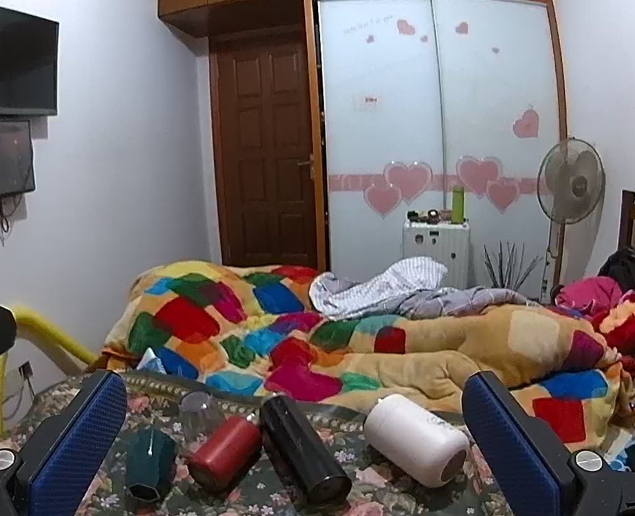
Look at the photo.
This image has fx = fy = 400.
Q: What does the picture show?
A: A gripper reaches toward a group of bottles and cups on a floral cloth in a bedroom.
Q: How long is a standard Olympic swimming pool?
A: A standard Olympic swimming pool is 50 metres long.
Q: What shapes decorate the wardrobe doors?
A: Pink hearts
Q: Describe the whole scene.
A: A bedroom has a colourful patchwork blanket spread across it, with a white sliding wardrobe and a brown door behind. In front, several bottles and cups lie or stand on a dark floral cloth between two blue gripper pads. A fan stands on the right and a screen hangs on the left wall.
Q: Tell me how far into the scene the point at column 417, row 438 sits, measured from the camera. (in metres) Return JSON.
A: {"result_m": 0.45}
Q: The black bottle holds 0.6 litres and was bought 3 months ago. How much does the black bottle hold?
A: The black bottle holds 0.6 litres.
